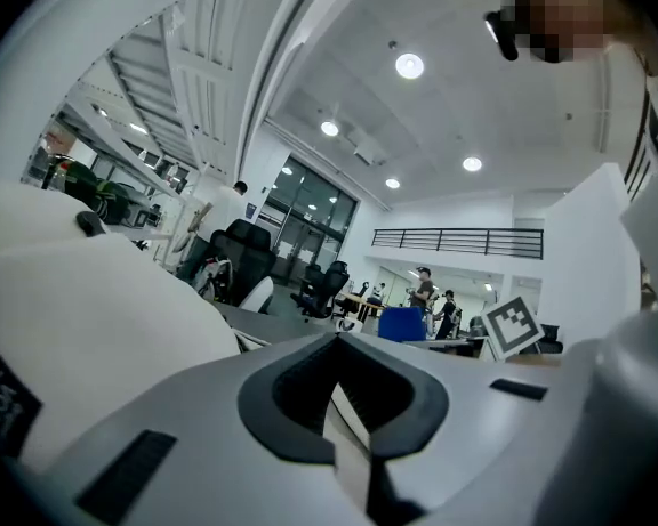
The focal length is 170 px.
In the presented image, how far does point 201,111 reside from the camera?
5.855 feet

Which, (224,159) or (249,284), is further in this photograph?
(224,159)

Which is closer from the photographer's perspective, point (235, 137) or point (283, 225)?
point (235, 137)

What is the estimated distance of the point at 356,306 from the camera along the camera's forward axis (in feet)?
13.066

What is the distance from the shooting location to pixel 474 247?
13.178 feet

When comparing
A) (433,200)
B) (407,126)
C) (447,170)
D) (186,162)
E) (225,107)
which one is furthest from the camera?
(433,200)

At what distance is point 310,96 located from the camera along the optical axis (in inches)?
152.60

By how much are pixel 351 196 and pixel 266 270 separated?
21.114 feet

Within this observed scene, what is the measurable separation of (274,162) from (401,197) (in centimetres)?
538.3

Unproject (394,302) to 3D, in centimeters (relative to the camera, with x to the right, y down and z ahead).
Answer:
(295.0, 184.1, 742.7)

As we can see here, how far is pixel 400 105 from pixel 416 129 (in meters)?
0.881

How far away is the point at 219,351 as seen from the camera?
0.134 metres

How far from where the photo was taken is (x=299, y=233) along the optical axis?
19.788ft

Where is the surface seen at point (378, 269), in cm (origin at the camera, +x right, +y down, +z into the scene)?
(224.4, 32.5, 760.7)

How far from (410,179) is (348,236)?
3324 mm

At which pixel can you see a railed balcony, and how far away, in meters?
[462,240], 4.371 meters

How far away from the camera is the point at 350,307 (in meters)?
3.865

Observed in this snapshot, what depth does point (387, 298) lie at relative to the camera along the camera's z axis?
759.2 cm
